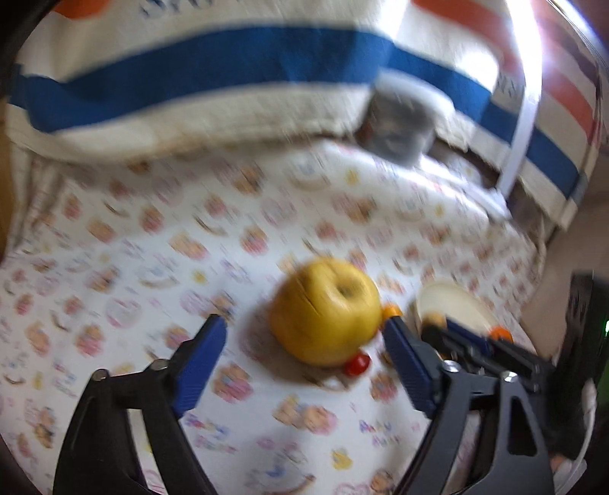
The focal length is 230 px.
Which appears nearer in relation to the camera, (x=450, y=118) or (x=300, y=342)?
(x=300, y=342)

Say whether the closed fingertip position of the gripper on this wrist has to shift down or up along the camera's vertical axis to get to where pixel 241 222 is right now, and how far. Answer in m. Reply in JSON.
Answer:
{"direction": "up", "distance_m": 0.071}

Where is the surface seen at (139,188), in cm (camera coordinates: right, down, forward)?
(-19.1, -7.7, 21.6)

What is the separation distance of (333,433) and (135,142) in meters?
0.283

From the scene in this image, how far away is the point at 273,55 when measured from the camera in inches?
5.38

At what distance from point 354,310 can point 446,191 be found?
0.218 metres

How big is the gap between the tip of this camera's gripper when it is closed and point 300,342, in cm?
3.9

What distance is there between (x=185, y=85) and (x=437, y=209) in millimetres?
312

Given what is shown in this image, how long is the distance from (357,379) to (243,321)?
0.381 ft

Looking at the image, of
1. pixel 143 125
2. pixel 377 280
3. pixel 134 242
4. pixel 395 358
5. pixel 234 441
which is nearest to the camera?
pixel 395 358

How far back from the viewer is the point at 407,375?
7.8cm

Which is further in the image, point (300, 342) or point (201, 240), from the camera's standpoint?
point (201, 240)

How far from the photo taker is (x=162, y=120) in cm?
14.4

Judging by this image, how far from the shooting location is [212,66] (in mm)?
131

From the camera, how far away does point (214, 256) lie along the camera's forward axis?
25.4 centimetres

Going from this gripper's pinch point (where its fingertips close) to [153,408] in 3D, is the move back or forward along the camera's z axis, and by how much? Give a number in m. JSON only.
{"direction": "back", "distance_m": 0.083}

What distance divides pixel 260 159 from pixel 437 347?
23.2 cm

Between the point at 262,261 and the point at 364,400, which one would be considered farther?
the point at 262,261

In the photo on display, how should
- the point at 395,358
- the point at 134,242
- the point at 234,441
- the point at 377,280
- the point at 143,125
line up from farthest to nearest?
the point at 377,280, the point at 134,242, the point at 143,125, the point at 234,441, the point at 395,358

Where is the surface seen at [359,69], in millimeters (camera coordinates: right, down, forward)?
(51, -166, 157)

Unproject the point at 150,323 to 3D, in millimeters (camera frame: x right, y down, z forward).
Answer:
(-133, 61, 166)

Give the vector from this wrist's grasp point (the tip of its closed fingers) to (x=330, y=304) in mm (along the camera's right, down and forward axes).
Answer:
(19, -1, 24)

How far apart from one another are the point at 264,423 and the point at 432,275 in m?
0.324

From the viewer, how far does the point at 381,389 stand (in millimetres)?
180

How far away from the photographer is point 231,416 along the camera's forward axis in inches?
5.18

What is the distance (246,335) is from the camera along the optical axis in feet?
0.627

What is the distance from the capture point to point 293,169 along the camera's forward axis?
22.8 cm
